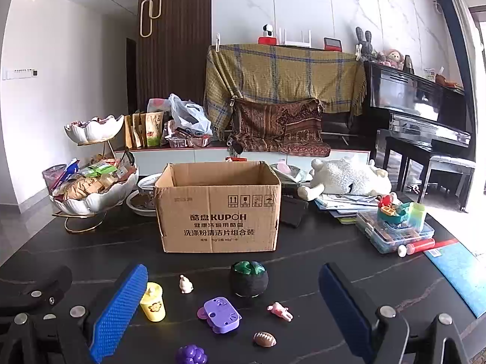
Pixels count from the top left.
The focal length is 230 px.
Suppose a fan blew on the plush toy near <342, 175> from the side that faces the centre of the picture. Which way would it get pushed, right or left?
Right
If the gripper always grabs whichever remaining object is closest to the camera, would it grab the yellow cup later than the plush toy near <342, 175>?
No
In this photo, which way should my eyes move to go from the brown football to the yellow cup, left or right?
Left
In a largest-first ranking, would it be wrong to place the purple toy near <221, 317> ahead of the cardboard box near <217, 206>?
Yes
If the yellow cup and the brown football swapped places, on which side of the yellow cup would the brown football then be in the image, right or left?
Left
At a constant speed, which of the plush toy near <342, 175> or the purple toy near <221, 317> would the camera reach sooner if heading straight for it?
The purple toy
